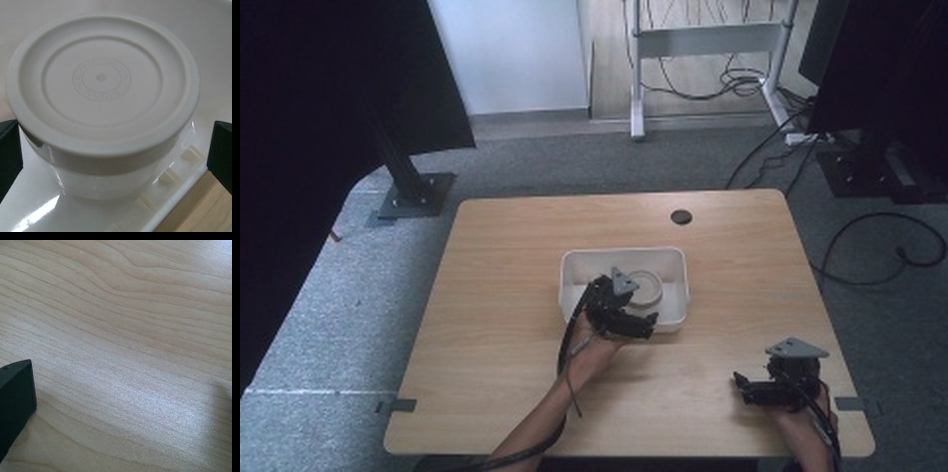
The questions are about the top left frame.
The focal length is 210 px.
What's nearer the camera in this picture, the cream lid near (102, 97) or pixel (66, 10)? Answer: The cream lid near (102, 97).
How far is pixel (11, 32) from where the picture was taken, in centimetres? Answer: About 13.3 centimetres.
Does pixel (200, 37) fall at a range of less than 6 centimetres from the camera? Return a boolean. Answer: False
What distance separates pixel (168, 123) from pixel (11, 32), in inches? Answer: About 4.8 inches.
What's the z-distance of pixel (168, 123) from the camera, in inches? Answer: About 2.9 inches.
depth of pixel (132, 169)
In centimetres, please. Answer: About 7.7 centimetres.
